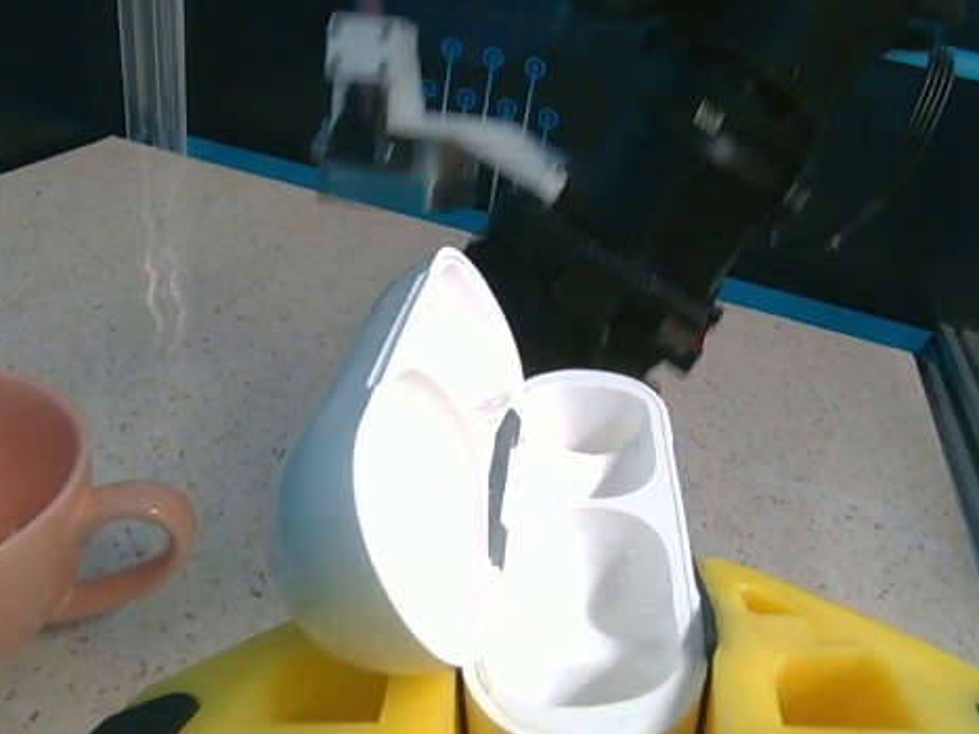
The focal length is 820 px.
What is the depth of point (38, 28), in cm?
62.4
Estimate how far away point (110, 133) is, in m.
0.725
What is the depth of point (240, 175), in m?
0.695
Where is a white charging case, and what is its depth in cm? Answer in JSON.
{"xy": [527, 567], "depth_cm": 7.6}
